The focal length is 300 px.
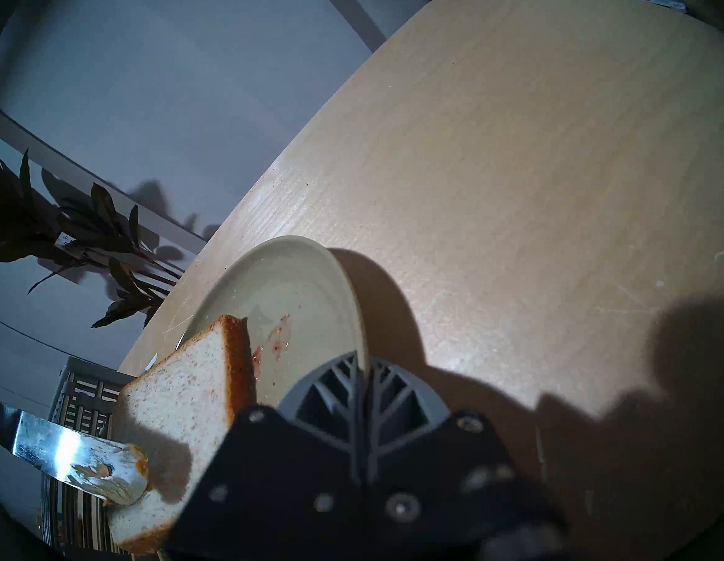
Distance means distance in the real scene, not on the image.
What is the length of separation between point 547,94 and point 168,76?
1602 millimetres

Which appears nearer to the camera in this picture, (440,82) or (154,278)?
(440,82)

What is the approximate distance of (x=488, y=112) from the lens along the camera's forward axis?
15.6 centimetres

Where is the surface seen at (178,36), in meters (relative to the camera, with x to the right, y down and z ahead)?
(-0.784, -1.039, 1.055)

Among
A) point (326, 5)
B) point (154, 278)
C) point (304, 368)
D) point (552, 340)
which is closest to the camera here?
point (552, 340)

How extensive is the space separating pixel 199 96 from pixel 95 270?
999mm

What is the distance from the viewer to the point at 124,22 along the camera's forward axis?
3.017ft

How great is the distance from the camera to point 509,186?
12.8 cm

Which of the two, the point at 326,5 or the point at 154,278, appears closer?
the point at 326,5

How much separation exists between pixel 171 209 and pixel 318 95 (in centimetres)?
95.9

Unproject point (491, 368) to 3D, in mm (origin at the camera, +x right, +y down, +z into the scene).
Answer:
(45, 31, 102)

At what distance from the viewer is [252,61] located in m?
1.104

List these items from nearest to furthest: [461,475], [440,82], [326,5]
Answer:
1. [461,475]
2. [440,82]
3. [326,5]

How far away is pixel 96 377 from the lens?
0.277 metres

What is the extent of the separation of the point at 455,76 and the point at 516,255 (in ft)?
0.491

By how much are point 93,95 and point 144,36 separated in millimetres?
350

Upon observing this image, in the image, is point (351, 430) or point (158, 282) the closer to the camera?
point (351, 430)

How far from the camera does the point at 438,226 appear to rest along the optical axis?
144mm

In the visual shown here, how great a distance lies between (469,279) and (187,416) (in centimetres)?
15.9

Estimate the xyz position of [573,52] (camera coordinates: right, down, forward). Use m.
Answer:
(0.116, -0.124, 0.133)

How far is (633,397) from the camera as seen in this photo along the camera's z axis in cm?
7.2

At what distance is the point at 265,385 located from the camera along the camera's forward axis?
15.4 centimetres

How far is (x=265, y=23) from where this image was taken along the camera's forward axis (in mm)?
1028
